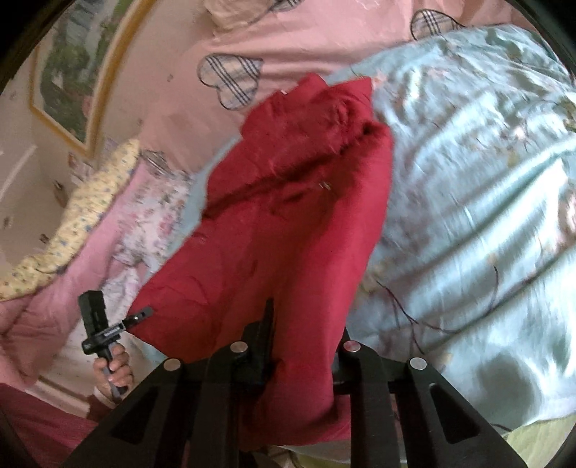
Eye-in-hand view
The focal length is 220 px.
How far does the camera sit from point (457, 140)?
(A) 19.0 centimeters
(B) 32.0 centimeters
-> (A) 19.0 centimeters
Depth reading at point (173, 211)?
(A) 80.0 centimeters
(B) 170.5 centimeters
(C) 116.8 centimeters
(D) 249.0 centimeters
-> (A) 80.0 centimeters
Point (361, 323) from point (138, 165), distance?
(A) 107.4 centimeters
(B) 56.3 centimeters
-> (A) 107.4 centimeters
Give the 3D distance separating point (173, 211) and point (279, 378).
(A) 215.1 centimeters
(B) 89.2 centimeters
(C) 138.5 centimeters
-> (B) 89.2 centimeters
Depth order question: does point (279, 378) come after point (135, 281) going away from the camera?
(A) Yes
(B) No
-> (B) No
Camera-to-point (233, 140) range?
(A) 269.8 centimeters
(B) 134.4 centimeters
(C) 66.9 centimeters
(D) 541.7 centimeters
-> (C) 66.9 centimeters
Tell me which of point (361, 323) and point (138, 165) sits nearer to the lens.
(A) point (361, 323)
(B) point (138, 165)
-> (A) point (361, 323)
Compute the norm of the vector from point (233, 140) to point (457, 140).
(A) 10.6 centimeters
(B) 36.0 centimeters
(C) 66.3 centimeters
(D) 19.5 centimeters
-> (C) 66.3 centimeters
